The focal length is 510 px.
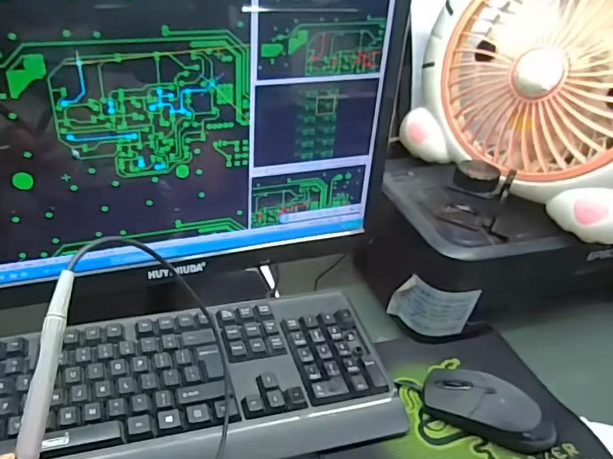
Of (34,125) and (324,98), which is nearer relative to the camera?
(34,125)

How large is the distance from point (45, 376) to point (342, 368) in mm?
299

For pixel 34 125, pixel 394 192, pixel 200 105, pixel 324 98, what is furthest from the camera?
pixel 394 192

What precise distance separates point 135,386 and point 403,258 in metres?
0.295

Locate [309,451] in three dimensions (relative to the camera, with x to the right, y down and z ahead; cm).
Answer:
(0.1, 18.8, 41.5)

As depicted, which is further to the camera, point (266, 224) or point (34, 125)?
point (266, 224)

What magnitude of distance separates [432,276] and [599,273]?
0.656ft

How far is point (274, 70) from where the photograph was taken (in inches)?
17.42

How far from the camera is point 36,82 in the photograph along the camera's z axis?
1.198 feet

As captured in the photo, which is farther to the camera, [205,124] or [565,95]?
[565,95]

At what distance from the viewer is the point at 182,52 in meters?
0.404

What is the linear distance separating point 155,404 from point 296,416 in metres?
0.121

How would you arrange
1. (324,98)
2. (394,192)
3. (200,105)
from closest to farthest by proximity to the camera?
(200,105)
(324,98)
(394,192)

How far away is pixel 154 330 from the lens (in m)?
0.454

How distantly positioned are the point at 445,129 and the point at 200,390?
377 mm

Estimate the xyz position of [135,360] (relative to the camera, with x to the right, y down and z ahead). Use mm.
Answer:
(-152, 116, 423)

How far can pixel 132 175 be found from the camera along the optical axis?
0.425 m

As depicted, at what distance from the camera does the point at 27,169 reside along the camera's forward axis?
1.267ft

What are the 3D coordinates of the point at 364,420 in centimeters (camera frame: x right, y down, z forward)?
(4.9, 16.7, 43.6)

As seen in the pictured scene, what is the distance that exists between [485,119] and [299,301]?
0.261 meters

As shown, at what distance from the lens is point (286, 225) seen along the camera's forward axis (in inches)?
20.28

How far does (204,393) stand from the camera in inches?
16.23

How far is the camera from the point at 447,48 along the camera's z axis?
22.00 inches
